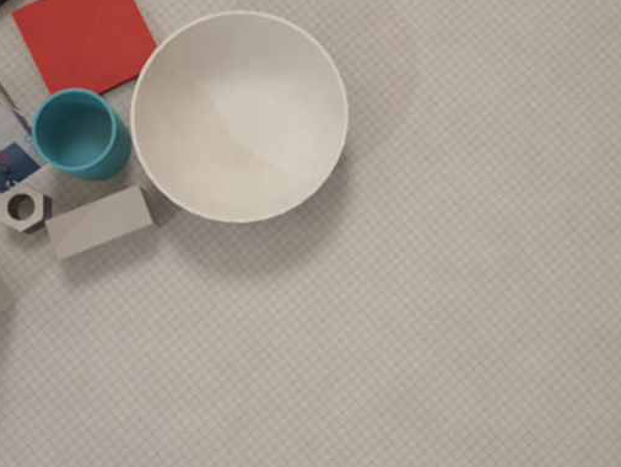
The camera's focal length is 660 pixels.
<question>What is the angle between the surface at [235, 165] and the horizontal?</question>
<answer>About 1°</answer>
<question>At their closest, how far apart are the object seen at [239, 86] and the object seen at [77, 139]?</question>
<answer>About 1.3 centimetres</answer>
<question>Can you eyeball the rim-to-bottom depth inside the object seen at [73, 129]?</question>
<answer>About 4.5 centimetres</answer>
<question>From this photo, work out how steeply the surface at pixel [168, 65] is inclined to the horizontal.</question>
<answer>About 60°</answer>
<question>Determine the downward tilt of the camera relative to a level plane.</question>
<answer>About 82°</answer>
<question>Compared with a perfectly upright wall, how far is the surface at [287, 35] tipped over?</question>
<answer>About 25°</answer>
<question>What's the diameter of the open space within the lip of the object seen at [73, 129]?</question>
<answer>About 6.6 centimetres</answer>
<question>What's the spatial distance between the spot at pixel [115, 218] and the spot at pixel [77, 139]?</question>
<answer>About 9.1 centimetres</answer>
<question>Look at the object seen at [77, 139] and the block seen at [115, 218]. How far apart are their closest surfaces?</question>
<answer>About 2.3 centimetres</answer>
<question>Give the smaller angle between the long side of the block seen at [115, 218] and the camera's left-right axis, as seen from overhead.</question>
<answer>About 22°</answer>
